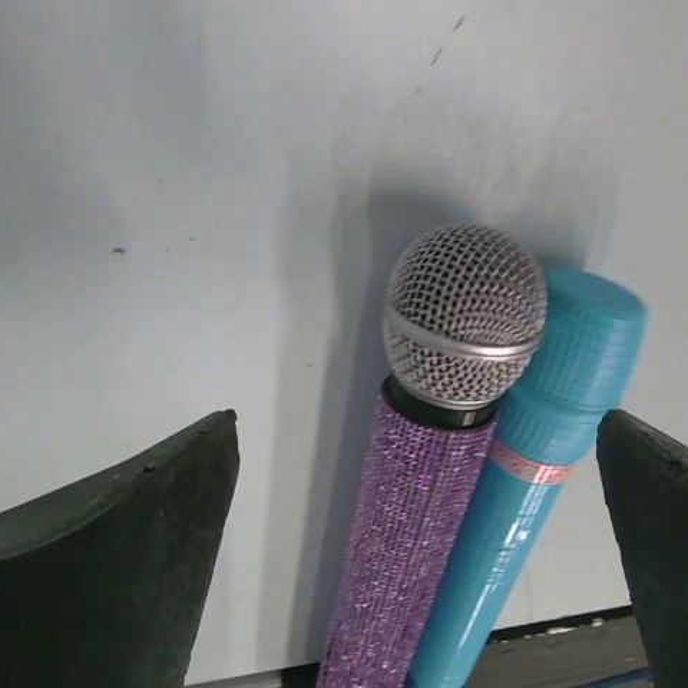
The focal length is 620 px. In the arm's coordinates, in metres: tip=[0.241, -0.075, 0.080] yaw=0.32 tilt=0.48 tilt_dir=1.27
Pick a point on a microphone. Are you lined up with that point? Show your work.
Microphone: at (462, 326)
Going straight down, the gripper lands at: (357, 306)
Offset right in the picture ≈ 0.021 m
Offset up in the picture ≈ 0.012 m, ignoring height (the point only appears below the landing spot because of the viewpoint)
Picture right, in the arm's axes = (cos(yaw), sin(yaw)) = (cos(0.32), sin(0.32)) = (0.949, 0.315)
Picture up, in the arm's axes = (-sin(yaw), cos(yaw)) = (-0.315, 0.949)
Move = offset right × picture right + offset up × picture up = 0.021 × (0.949, 0.315) + 0.012 × (-0.315, 0.949) = (0.016, 0.018) m
New position = tip + move = (0.241, -0.075) + (0.016, 0.018) = (0.257, -0.057) m
Distance to move = √(0.016² + 0.018²) = 0.024 m
Lined up (within 0.02 m)? 0.024 ≥ 0.02, so no
